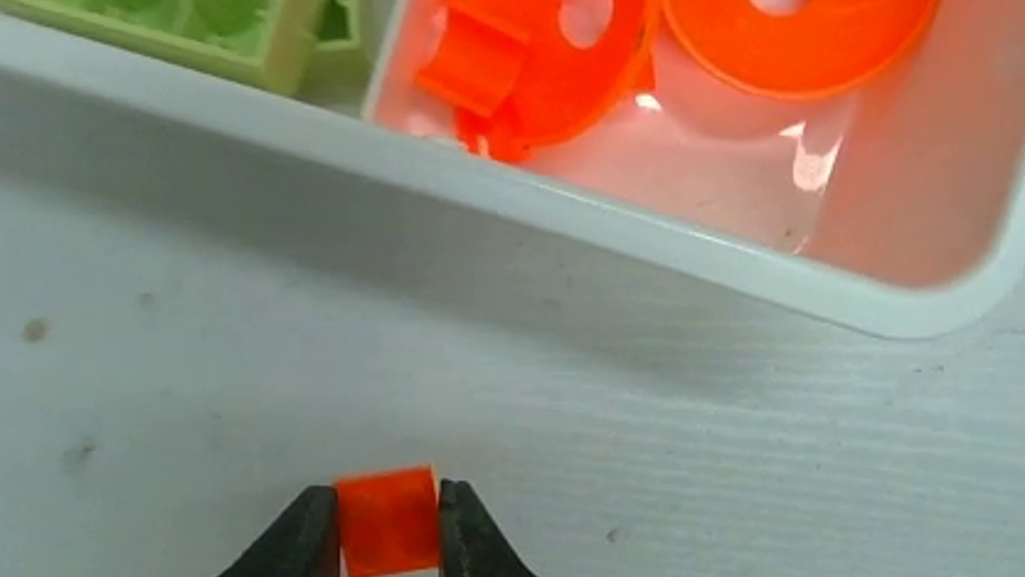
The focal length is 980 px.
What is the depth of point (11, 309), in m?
0.200
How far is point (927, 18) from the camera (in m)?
0.157
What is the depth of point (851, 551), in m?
0.186
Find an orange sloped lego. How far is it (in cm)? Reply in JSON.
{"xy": [388, 514], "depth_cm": 14.9}
